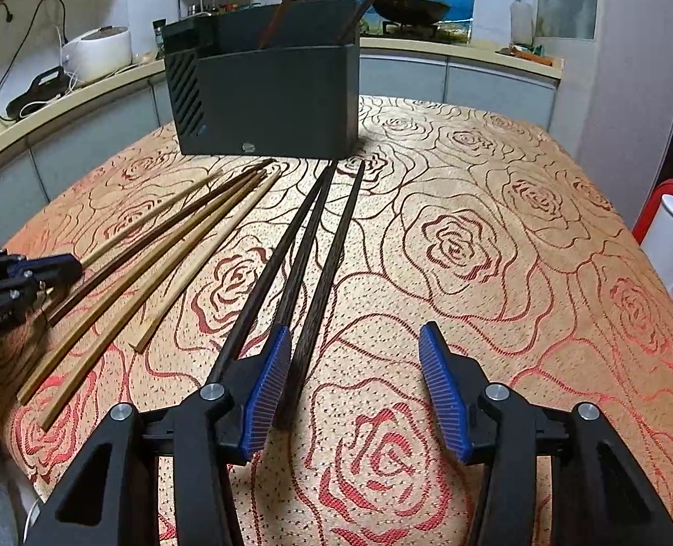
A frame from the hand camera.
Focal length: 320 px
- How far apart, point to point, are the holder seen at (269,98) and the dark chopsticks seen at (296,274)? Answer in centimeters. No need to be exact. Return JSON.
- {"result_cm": 19}
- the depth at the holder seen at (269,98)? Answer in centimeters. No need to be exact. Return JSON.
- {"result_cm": 27}
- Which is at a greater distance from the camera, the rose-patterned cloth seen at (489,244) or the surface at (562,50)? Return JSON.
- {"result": "surface at (562,50)"}
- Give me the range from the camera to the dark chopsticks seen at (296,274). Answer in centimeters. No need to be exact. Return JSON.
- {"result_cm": 18}
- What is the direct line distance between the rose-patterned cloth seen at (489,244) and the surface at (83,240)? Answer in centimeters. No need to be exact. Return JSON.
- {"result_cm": 33}
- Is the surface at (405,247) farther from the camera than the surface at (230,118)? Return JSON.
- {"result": false}
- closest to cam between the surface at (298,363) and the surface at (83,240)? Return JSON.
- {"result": "surface at (298,363)"}
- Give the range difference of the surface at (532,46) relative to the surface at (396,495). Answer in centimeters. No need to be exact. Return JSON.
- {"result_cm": 85}
